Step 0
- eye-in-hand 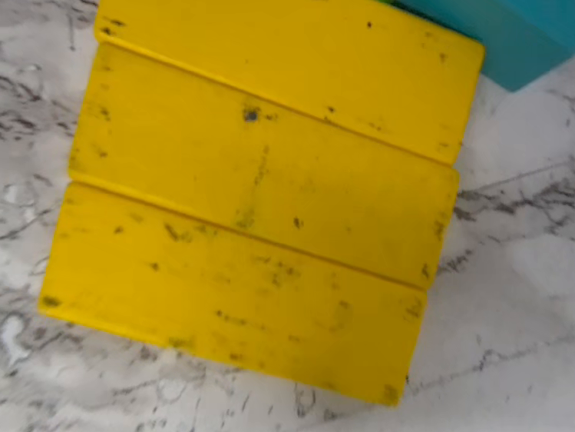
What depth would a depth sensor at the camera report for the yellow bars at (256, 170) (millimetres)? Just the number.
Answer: 127
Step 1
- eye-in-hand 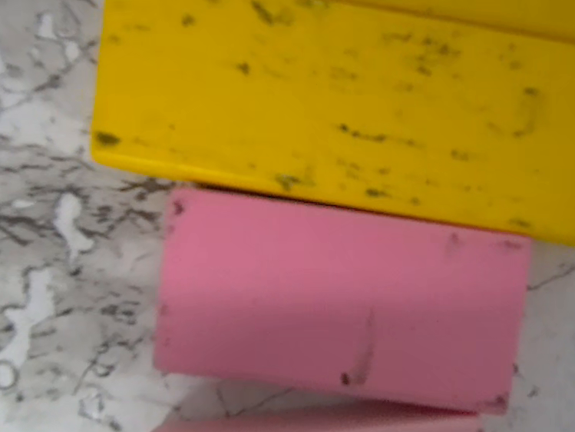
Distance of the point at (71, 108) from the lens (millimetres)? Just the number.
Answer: 105
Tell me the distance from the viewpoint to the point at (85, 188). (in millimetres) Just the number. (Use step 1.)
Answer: 104
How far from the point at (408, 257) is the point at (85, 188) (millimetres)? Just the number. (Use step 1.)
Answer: 62
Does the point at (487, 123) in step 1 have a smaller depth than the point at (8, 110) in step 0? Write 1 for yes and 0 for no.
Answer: 1
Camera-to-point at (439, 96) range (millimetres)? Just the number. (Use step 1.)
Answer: 84
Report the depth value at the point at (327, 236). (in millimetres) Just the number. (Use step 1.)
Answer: 84
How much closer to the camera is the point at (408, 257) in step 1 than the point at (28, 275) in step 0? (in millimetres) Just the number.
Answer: 55
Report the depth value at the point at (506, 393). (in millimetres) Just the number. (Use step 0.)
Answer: 143
